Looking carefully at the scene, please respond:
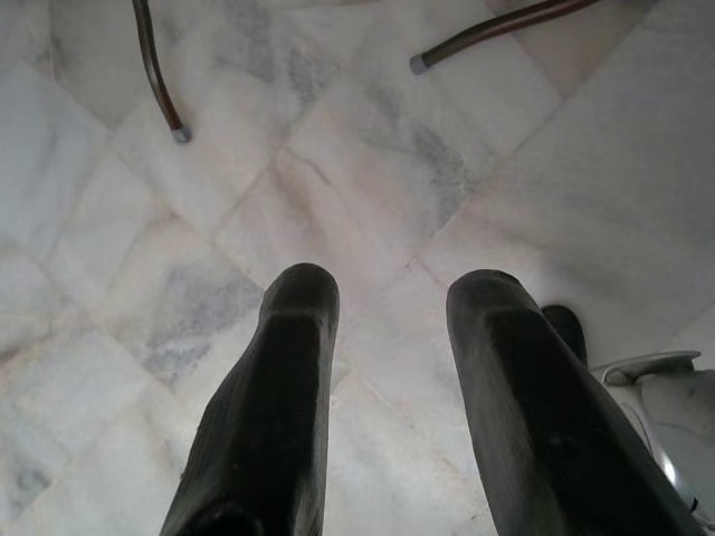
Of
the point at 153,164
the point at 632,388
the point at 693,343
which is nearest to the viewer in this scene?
the point at 632,388

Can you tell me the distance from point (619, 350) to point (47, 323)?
0.866 m

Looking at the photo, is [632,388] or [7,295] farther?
[7,295]

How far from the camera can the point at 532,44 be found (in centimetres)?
58.3

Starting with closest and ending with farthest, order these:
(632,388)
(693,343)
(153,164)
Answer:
(632,388) → (693,343) → (153,164)

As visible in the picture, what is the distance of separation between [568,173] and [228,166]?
471 millimetres

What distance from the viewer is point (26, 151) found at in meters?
0.776

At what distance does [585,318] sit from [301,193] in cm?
41.5

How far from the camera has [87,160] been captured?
2.418ft

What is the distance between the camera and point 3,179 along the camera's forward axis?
2.571 feet

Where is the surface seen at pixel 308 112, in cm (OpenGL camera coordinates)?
(-7.5, 22.0, -64.8)

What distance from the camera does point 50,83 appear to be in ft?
2.529

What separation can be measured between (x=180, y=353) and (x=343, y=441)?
282mm

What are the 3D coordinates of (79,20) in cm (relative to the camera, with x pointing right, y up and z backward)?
(-47.1, 41.1, -75.7)

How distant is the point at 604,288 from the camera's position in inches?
22.26

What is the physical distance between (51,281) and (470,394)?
0.857 meters

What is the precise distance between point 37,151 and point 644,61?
0.926m

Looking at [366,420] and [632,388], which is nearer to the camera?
[632,388]

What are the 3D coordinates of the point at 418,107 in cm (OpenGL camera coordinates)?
(7.7, 21.5, -61.5)

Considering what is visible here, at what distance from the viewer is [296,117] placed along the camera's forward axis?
25.67 inches

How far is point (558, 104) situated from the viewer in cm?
57.7

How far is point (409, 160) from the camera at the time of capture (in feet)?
2.031

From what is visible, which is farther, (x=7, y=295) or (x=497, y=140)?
(x=7, y=295)
